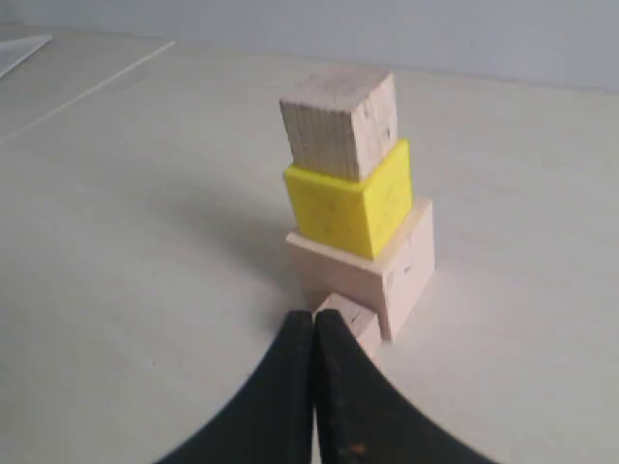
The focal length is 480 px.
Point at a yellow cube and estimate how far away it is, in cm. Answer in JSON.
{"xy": [351, 217], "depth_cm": 29.7}
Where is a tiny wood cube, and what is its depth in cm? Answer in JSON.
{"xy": [340, 115], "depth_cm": 25.8}
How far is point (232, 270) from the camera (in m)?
0.45
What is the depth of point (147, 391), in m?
0.37
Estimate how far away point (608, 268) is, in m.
0.37
